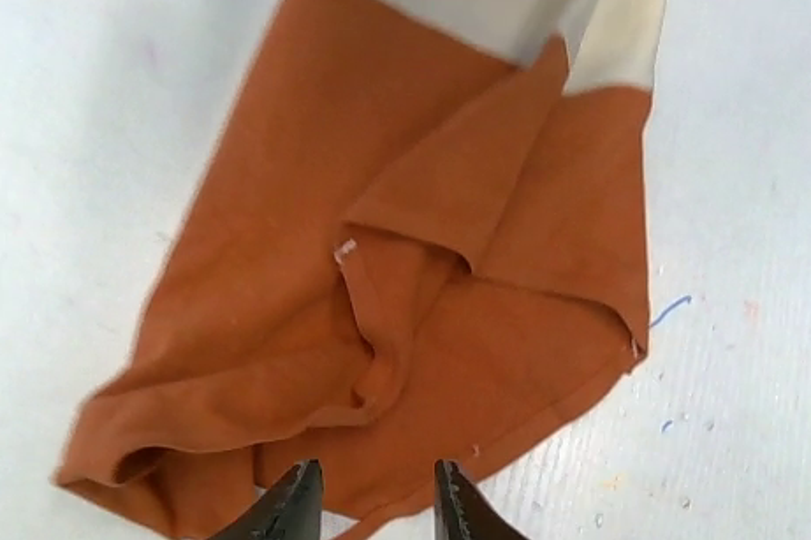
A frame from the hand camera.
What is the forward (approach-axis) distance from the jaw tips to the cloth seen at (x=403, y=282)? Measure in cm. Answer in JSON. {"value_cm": 10.7}
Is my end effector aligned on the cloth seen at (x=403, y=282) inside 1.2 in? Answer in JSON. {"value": false}
